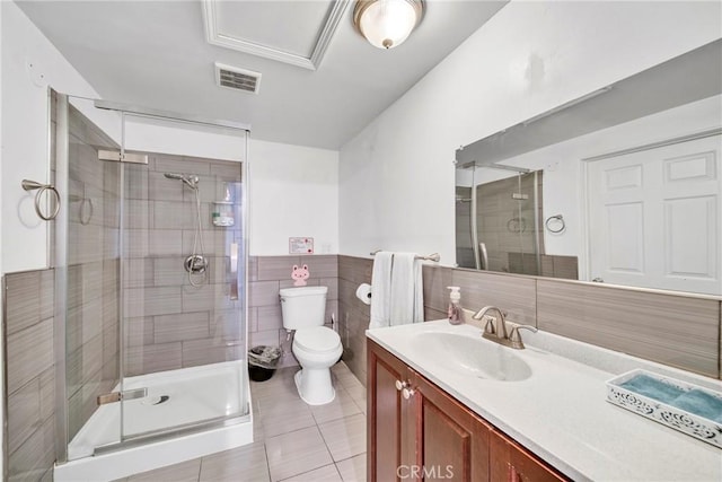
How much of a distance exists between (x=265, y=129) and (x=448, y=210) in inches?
72.4

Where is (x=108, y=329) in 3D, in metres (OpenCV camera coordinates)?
(-1.78, 0.62, 1.92)

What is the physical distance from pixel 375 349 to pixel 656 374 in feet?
2.78

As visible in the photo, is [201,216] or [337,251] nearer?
[201,216]

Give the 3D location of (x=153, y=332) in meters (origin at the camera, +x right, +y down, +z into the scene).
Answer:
(-1.68, 0.74, 2.21)

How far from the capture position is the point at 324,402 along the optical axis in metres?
2.09

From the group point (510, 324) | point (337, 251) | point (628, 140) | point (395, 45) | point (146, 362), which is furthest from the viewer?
point (337, 251)

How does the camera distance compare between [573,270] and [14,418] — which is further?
[14,418]

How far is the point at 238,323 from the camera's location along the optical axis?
7.36 ft

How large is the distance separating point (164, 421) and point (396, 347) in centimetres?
175

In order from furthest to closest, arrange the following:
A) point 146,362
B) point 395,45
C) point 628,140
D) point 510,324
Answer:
point 146,362, point 395,45, point 510,324, point 628,140

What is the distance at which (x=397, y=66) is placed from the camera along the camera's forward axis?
1549 millimetres

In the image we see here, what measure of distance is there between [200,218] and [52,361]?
122 centimetres

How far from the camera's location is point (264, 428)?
1.83 meters

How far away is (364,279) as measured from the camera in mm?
2277

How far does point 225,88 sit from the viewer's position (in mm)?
1807

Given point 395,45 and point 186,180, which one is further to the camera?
point 186,180

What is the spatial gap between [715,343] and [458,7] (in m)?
1.42

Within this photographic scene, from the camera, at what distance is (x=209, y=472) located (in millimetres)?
1485

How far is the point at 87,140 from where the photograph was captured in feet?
5.35

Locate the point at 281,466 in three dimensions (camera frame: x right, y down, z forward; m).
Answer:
(-0.44, 1.26, 1.51)

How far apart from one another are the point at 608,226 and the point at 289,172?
2.53 meters

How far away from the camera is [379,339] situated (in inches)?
43.8
